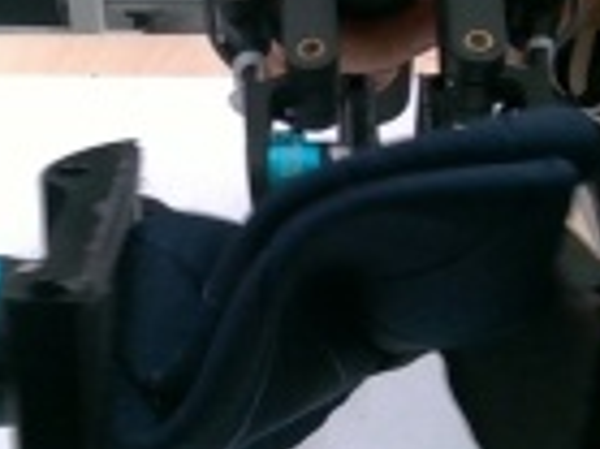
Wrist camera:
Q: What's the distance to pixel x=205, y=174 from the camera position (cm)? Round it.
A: 47 cm
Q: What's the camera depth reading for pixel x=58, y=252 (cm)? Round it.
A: 9 cm
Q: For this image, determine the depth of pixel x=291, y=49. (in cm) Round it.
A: 18 cm
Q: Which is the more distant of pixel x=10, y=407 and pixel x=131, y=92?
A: pixel x=131, y=92
